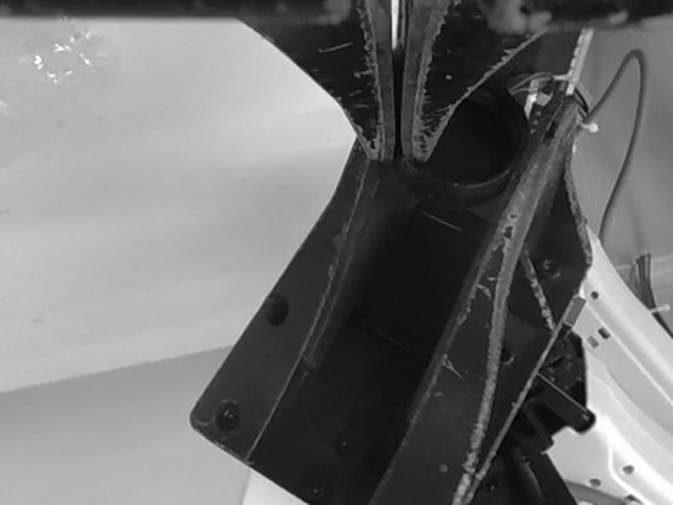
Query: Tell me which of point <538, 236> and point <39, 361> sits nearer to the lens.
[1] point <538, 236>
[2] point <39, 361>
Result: [1] point <538, 236>
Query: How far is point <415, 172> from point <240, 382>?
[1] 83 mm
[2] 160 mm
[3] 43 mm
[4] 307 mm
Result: [1] 83 mm
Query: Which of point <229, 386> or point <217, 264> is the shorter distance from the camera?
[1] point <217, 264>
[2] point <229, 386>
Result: [2] point <229, 386>
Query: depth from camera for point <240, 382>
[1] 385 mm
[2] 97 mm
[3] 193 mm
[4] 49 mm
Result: [3] 193 mm
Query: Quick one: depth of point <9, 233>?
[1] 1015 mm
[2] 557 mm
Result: [2] 557 mm
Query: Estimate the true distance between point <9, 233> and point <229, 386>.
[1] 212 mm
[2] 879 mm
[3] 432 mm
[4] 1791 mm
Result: [3] 432 mm
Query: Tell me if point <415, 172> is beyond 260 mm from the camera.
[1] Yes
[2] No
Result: [2] No
